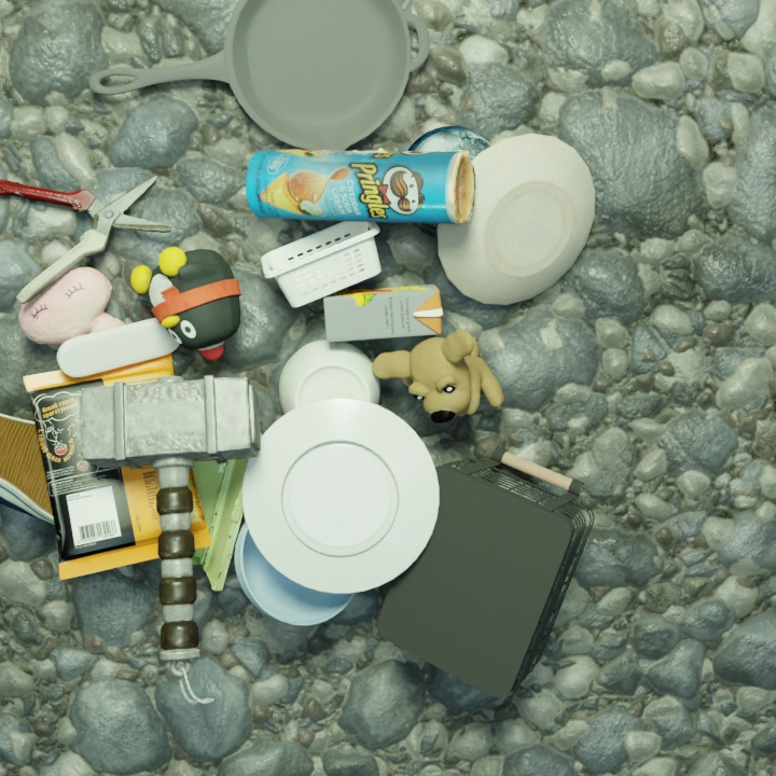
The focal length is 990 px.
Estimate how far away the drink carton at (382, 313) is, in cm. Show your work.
Edges: (324, 317), (442, 309)
Physical size ≈ 12.8 cm
Size in pixels = √((442 - 324)² + (317 - 309)²) = 118 px
Depth = focal length × physical size / size in pixels = 990 × 12.8 / 118 = 107.4 cm
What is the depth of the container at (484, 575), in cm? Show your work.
Edges: (532, 463), (443, 671)
Physical size ≈ 25.0 cm
Size in pixels = √((532 - 443)² + (671 - 463)²) = 226 px
Depth = focal length × physical size / size in pixels = 990 × 25.0 / 226 = 109.5 cm
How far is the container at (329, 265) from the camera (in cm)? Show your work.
Edges: (264, 276), (379, 229)
Physical size ≈ 13.3 cm
Size in pixels = √((379 - 264)² + (276 - 229)²) = 124 px
Depth = focal length × physical size / size in pixels = 990 × 13.3 / 124 = 106.2 cm
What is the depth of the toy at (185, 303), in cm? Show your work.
Edges: (139, 265), (213, 361)
Physical size ≈ 12.8 cm
Size in pixels = √((213 - 139)² + (361 - 265)²) = 121 px
Depth = focal length × physical size / size in pixels = 990 × 12.8 / 121 = 104.7 cm
